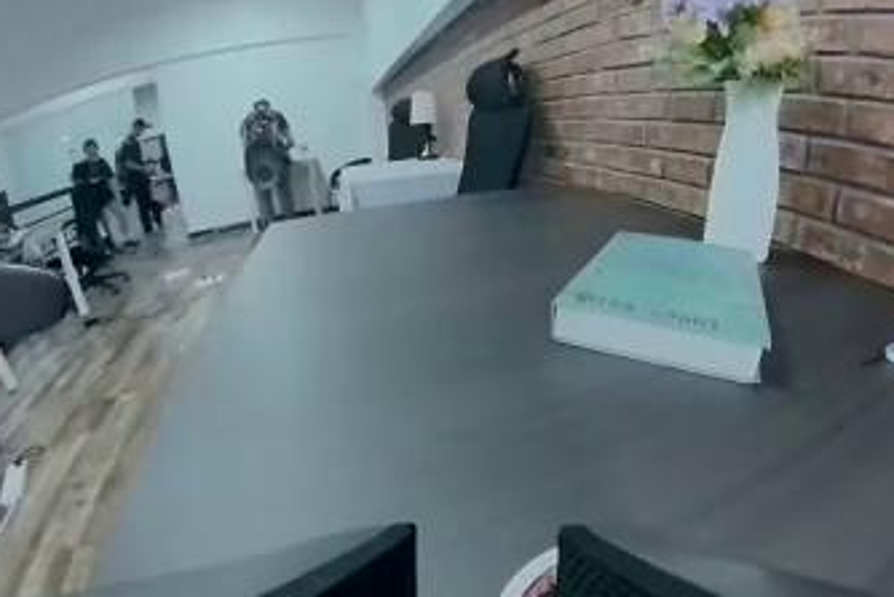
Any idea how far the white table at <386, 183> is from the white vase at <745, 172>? 1344 millimeters
